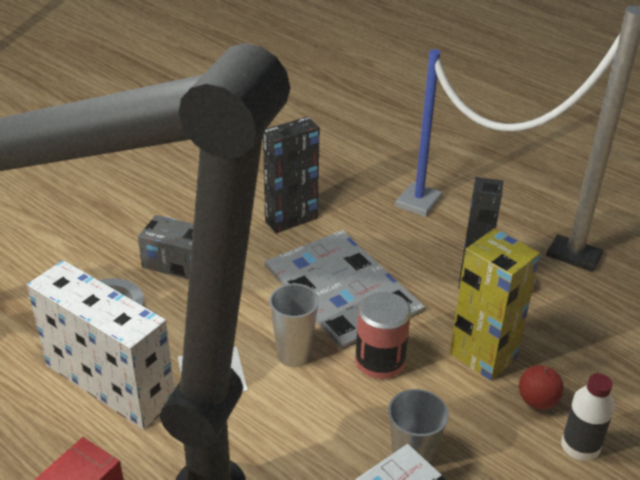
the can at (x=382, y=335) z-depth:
1.26 m
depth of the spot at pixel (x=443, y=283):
1.48 m
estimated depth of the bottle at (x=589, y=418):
1.16 m
